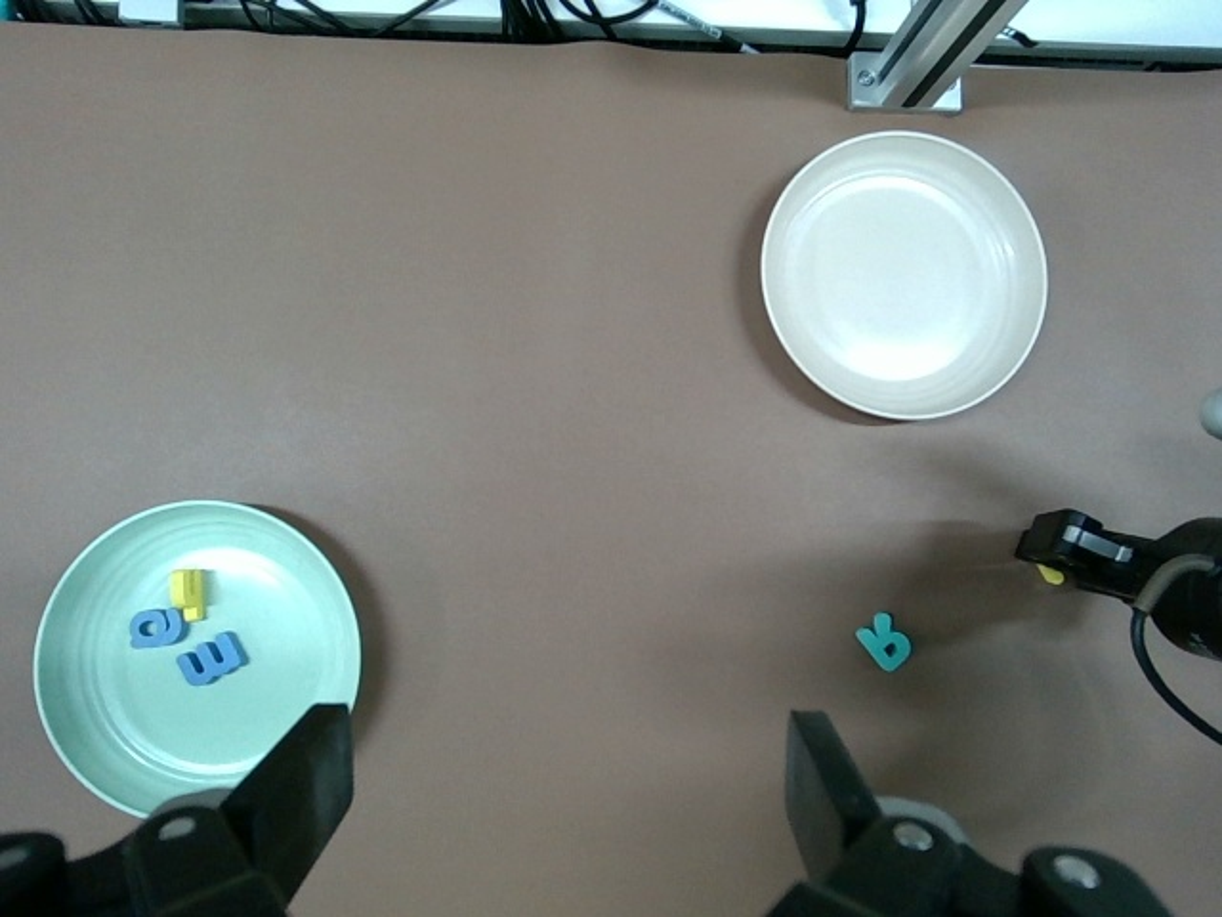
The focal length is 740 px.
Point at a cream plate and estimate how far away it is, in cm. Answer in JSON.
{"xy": [902, 365], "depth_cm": 51.5}
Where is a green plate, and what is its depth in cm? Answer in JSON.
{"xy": [115, 767], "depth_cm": 46.1}
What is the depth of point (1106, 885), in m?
0.092
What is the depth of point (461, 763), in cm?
48.6
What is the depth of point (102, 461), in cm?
48.5
